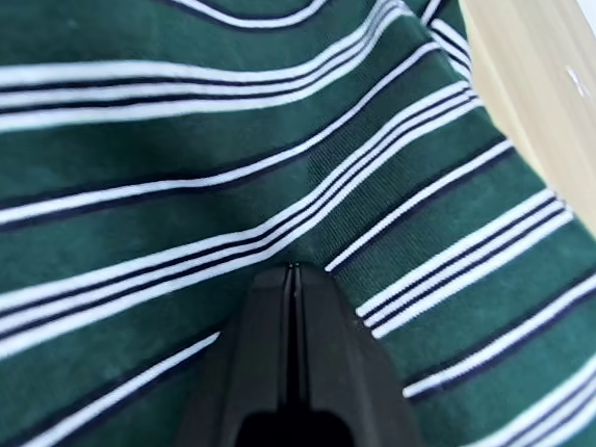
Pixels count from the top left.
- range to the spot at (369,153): 4 in
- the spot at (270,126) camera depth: 4 in
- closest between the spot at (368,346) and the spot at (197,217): the spot at (368,346)
